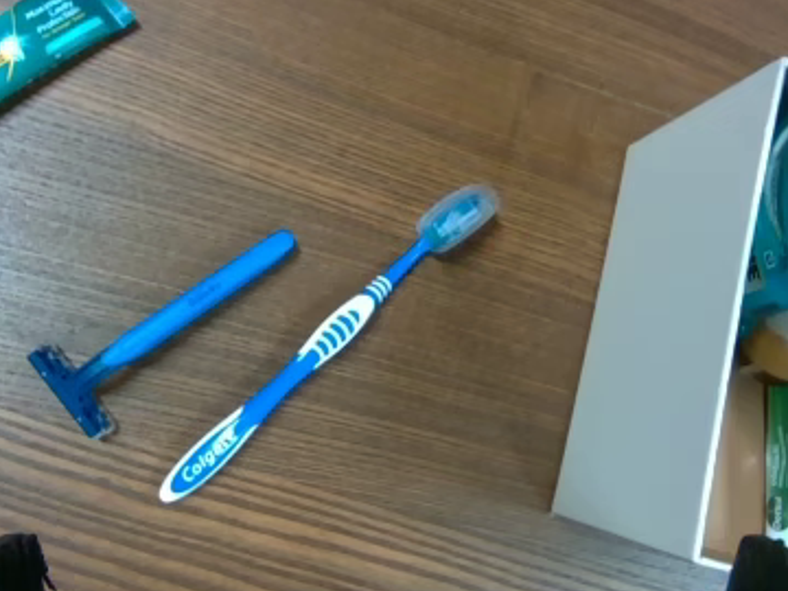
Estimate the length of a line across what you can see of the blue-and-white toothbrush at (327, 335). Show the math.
Actual size ≈ 18.7 cm
Endpoints: (159, 492), (489, 187)
Size in the image = √((489 − 159)² + (492 − 187)²) = 449 px
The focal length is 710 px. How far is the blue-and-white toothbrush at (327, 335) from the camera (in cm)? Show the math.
Distance from the camera = focal length × actual size / size in the image = 710 × 18.7 / 449 = 29.6 cm
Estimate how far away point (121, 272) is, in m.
0.29
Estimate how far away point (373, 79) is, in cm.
32.6
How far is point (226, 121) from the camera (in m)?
0.31
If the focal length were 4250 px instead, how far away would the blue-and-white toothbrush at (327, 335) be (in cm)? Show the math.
Distance from the camera = focal length × actual size / size in the image = 4250 × 18.7 / 449 = 177.0 cm
